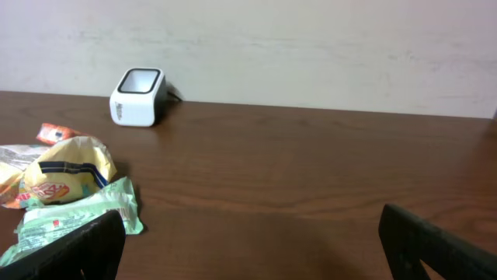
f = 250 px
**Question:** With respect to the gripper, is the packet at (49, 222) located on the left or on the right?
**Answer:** Left.

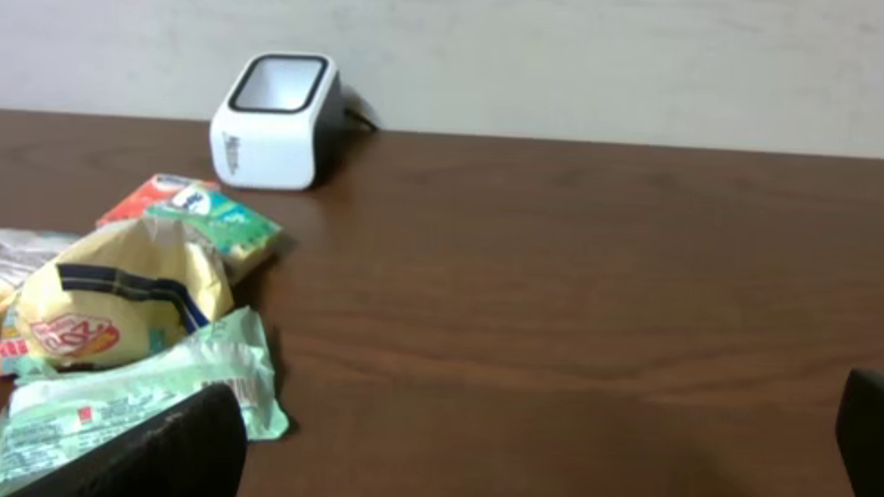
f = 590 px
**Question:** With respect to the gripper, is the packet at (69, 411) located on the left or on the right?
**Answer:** Left.

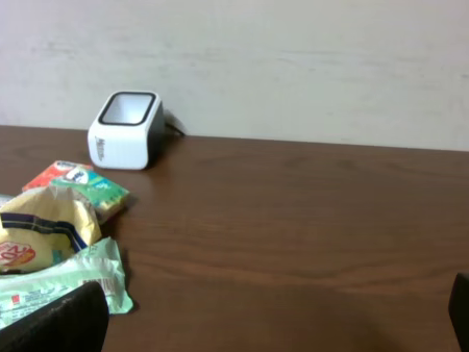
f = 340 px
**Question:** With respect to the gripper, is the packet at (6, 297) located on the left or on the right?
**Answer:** Left.

